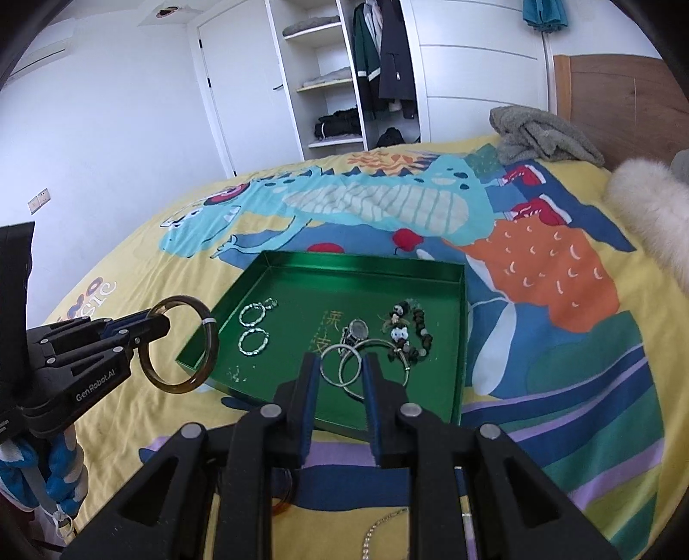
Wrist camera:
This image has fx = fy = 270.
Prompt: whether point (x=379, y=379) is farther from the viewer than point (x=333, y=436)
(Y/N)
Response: N

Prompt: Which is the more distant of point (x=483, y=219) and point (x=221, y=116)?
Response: Point (x=221, y=116)

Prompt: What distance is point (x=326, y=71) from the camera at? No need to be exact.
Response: 144 cm

